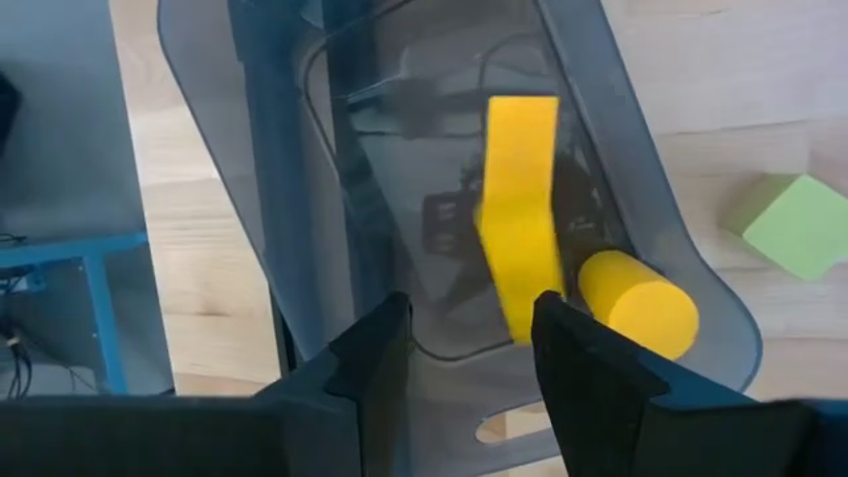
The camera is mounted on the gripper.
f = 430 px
To stop the light green block located at x=787, y=217 from being pushed sideways into the yellow block located at x=637, y=302, which side of the light green block located at x=787, y=217 should a stopper go on, left or right, as the camera sees it?
Answer:
left
After a left-right flip of the picture, where would the yellow block located at x=637, y=302 sit relative to the light green block located at x=787, y=217: left or right?
Answer:
right
